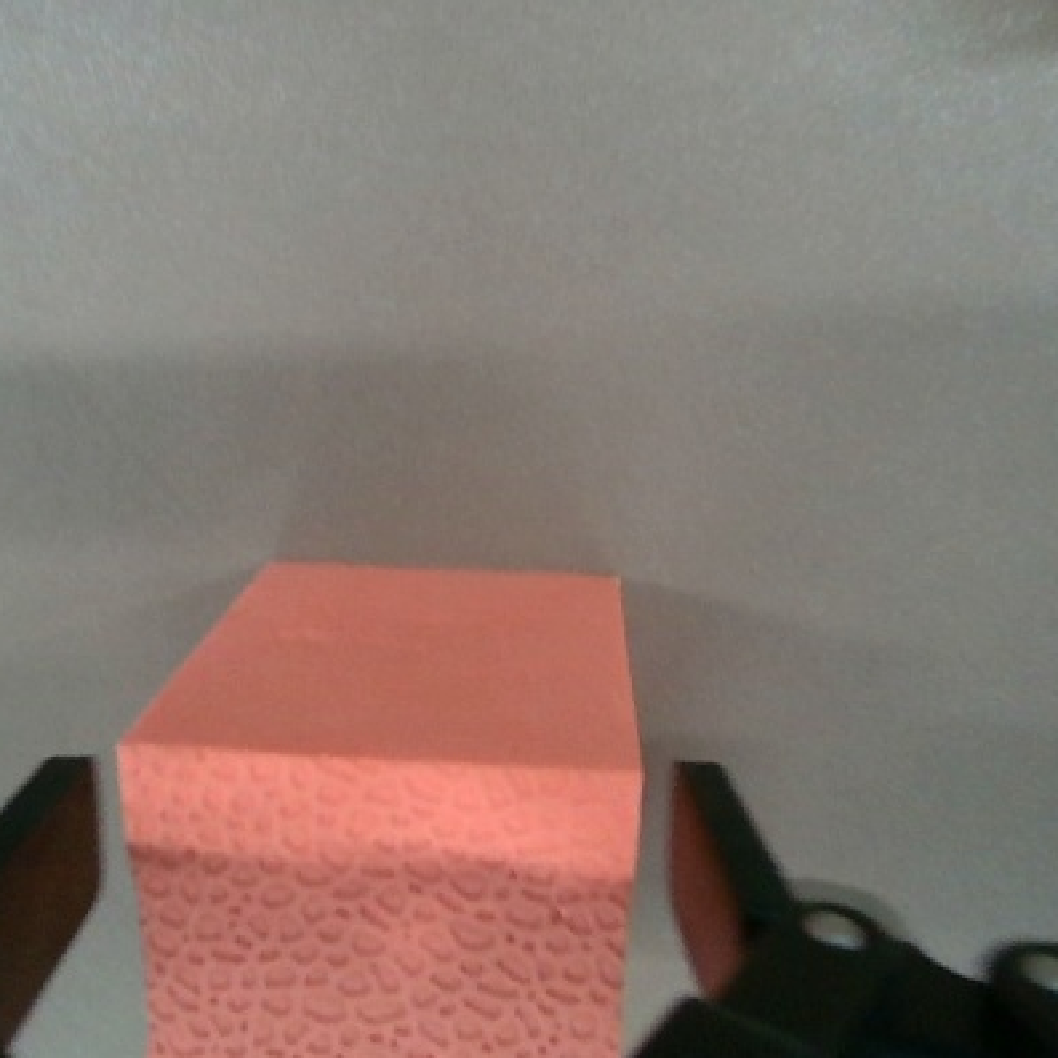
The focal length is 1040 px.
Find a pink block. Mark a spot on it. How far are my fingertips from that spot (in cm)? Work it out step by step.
Where the fingertips would meet: pixel (383, 825), depth ≈ 16.4 cm
Pink block: pixel (382, 776), depth ≈ 11.4 cm
Ahead = object depth - fingertip depth = 11.4 - 16.4 = -5.0 cm
Right of the fingertips ≈ 0.3 cm
Down from the fingertips ≈ -2.4 cm
Straight-line distance = √(ahead² + right² + down²) = √((-5.0)² + 0.3² + (-2.4)²) = 5.6 cm
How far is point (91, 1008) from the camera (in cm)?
20.1
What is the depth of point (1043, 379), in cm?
15.3
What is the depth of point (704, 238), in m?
0.154
